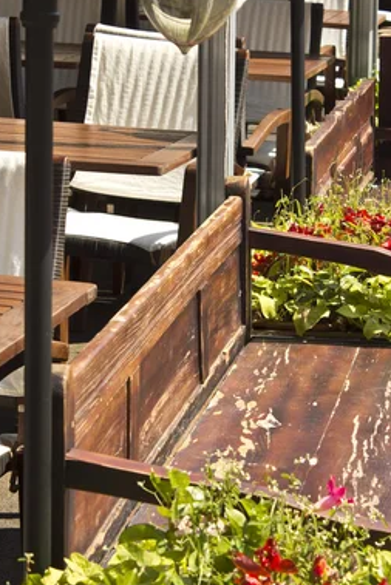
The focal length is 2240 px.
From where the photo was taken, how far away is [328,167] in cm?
811

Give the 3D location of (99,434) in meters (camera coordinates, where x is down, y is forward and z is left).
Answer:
(0.27, 4.29, 0.18)

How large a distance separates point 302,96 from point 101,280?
6.41 ft

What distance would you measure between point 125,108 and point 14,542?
3.77 m

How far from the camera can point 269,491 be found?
390 centimetres

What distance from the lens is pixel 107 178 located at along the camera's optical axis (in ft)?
29.9

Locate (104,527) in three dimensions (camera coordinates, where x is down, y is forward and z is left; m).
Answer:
(0.46, 4.37, 0.18)

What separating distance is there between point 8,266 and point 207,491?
2605 mm

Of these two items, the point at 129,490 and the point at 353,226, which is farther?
the point at 353,226

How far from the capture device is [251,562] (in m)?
3.43

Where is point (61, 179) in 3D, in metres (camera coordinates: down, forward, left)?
(-0.30, 6.04, 0.36)

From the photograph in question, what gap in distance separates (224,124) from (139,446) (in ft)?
6.75

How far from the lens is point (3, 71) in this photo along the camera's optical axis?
988cm

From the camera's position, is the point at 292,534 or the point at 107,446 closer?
the point at 292,534

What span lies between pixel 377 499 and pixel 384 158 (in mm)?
5729

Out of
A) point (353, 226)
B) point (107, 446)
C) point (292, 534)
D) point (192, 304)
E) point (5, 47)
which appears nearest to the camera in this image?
point (292, 534)

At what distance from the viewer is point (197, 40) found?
152 inches

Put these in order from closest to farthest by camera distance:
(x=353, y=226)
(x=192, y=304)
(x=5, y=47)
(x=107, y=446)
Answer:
(x=107, y=446)
(x=192, y=304)
(x=353, y=226)
(x=5, y=47)

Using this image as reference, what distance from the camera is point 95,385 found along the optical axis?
4.15 m

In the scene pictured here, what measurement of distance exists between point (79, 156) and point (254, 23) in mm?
4666

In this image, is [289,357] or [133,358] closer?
[133,358]

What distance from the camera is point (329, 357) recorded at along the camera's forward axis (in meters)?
6.18

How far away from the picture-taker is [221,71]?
6.57 meters
